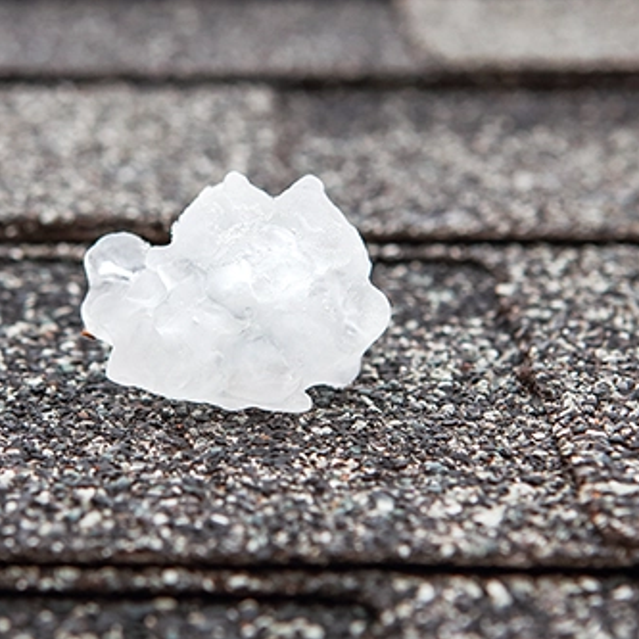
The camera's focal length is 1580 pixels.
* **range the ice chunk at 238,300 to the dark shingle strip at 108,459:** 37 mm
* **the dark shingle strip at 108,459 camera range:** 263 mm
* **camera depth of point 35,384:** 285 mm
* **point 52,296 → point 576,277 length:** 107 mm
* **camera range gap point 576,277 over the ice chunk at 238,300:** 47 mm
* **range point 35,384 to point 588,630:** 109 mm
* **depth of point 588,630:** 231 mm
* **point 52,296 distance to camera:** 315 mm
